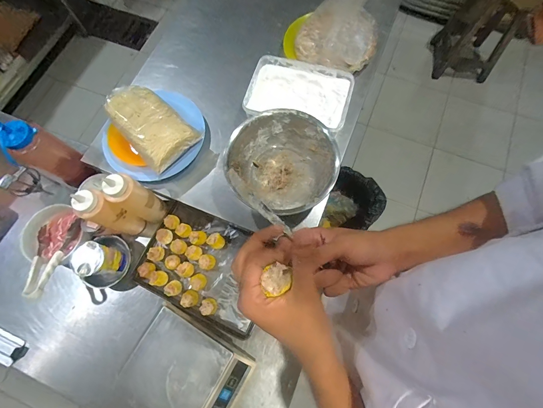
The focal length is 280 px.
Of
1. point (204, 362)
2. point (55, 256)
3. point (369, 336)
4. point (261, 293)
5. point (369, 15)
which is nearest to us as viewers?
point (261, 293)

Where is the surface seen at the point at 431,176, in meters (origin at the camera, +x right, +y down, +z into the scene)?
(1.019, -0.178, 1.793)

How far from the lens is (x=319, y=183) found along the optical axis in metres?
0.625

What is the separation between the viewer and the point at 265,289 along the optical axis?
0.283 m

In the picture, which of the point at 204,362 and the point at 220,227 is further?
the point at 220,227

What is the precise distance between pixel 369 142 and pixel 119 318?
1.848 meters

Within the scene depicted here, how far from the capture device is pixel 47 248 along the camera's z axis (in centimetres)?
65.6

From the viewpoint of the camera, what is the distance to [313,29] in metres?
0.713

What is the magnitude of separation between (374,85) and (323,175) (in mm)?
1445

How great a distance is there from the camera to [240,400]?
0.589m

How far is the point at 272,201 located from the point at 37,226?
1.809 ft

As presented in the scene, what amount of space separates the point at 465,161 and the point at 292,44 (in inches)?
57.58

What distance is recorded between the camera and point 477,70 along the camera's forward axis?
185.2 centimetres

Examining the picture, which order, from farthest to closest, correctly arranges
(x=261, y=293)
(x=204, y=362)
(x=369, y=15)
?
(x=369, y=15) > (x=204, y=362) > (x=261, y=293)

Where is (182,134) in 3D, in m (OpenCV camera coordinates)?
(-0.191, -0.150, 0.602)

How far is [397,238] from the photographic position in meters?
0.346

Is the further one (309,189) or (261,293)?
(309,189)

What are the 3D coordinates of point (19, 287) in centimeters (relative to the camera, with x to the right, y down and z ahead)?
(-59.6, 19.8, 66.5)

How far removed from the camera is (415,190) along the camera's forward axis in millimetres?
2088

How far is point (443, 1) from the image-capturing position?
1.829 m

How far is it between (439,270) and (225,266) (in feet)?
1.643

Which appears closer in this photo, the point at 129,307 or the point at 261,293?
the point at 261,293

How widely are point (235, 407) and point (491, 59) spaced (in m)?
2.499
